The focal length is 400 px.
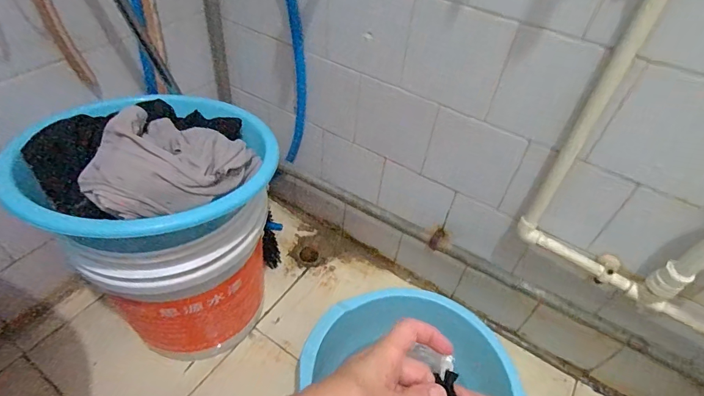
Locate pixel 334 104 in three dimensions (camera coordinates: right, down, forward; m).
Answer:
(-0.033, -0.181, 0.780)

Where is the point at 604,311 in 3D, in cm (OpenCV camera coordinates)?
(44.4, 20.0, 70.2)

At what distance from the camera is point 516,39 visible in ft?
1.764

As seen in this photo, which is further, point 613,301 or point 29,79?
point 613,301

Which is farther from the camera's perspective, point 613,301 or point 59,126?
point 613,301

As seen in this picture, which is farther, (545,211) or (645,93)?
(545,211)

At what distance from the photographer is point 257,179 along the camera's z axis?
0.541 meters

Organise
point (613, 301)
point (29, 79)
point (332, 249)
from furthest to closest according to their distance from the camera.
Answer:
1. point (332, 249)
2. point (613, 301)
3. point (29, 79)

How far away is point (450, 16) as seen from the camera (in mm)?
571

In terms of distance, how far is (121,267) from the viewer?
51.6cm

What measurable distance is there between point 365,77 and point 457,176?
23.6 centimetres

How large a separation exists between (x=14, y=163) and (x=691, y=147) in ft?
2.758

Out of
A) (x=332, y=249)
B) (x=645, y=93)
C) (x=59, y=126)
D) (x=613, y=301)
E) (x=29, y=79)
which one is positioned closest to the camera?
(x=645, y=93)

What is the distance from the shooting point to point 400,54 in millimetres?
645

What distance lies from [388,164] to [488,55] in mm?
285

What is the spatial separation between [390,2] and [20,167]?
549 mm

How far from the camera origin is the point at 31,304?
0.779m

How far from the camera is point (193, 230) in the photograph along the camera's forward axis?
52.4 cm

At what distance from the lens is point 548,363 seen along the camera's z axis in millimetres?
843

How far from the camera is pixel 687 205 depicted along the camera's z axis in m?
0.526

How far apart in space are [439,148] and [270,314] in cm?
49.6

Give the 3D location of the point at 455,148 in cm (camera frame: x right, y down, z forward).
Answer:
(17.6, -8.3, 68.4)

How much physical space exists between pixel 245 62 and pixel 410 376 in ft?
2.385
